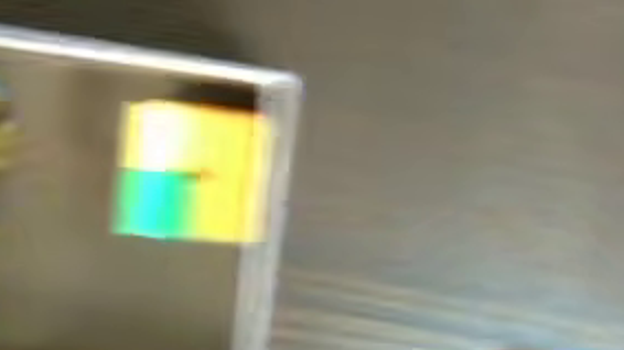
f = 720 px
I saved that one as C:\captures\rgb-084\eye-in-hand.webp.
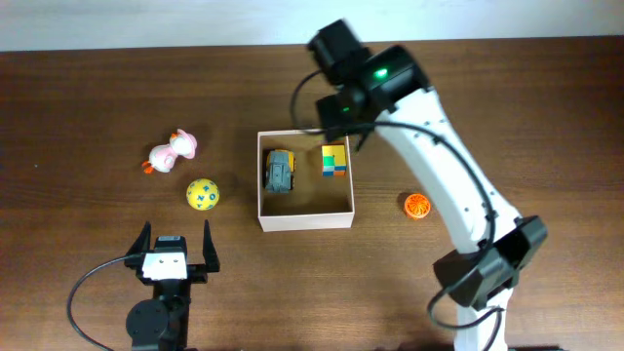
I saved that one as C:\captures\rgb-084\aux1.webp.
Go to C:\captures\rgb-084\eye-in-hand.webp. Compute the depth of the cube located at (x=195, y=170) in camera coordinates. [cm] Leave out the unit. 27.7
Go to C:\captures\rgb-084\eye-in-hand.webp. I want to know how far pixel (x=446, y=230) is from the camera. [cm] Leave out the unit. 33.3
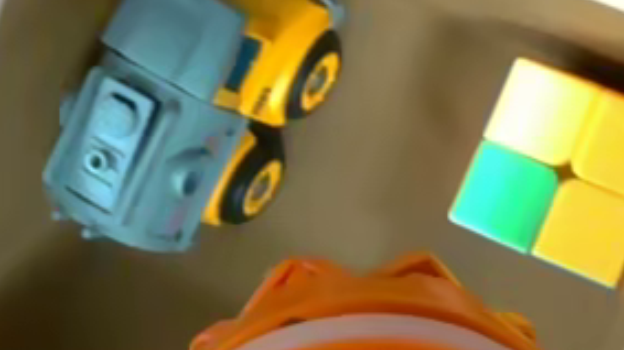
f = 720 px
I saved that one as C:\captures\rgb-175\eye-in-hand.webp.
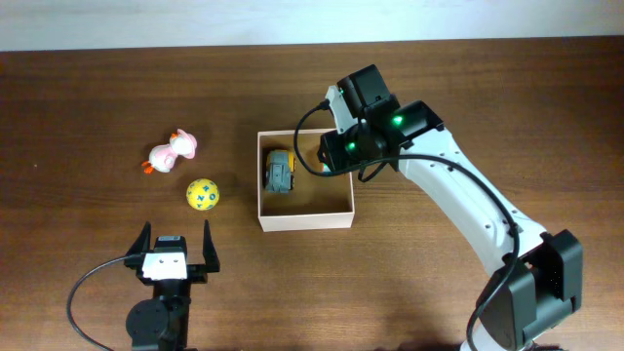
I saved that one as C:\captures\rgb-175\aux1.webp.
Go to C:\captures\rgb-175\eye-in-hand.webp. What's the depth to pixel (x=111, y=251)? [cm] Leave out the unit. 28.9
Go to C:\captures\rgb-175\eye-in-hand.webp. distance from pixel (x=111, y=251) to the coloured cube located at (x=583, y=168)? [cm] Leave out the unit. 18.4
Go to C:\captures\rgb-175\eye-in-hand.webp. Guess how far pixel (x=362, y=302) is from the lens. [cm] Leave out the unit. 8.4
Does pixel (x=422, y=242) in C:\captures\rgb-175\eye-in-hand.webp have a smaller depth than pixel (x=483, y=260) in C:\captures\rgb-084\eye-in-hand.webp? Yes
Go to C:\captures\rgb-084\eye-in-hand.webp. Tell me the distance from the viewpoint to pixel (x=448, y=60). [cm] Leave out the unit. 32.7
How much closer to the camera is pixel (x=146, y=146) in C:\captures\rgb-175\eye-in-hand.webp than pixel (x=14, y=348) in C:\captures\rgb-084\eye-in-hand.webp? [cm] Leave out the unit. 10.8
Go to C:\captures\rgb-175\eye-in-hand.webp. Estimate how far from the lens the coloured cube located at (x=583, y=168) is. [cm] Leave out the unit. 19.8
